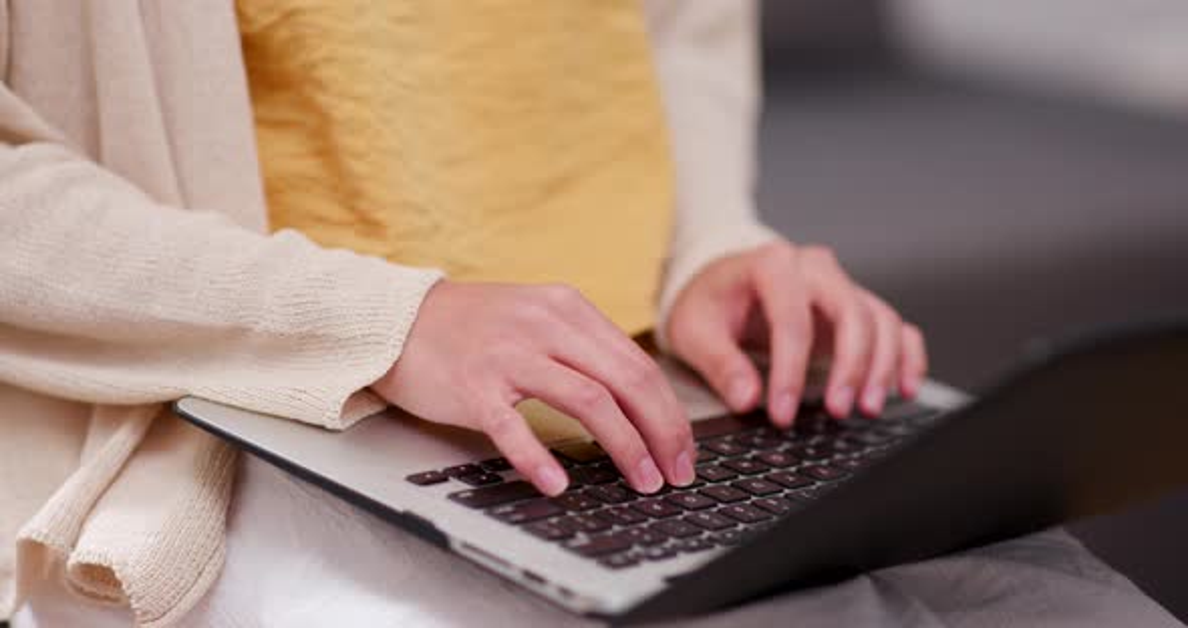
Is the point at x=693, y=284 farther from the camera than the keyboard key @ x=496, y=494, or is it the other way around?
The point at x=693, y=284
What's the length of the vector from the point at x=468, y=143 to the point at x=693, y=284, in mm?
148 millimetres
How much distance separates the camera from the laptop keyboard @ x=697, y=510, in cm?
80.8 centimetres
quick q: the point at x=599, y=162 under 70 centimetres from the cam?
No
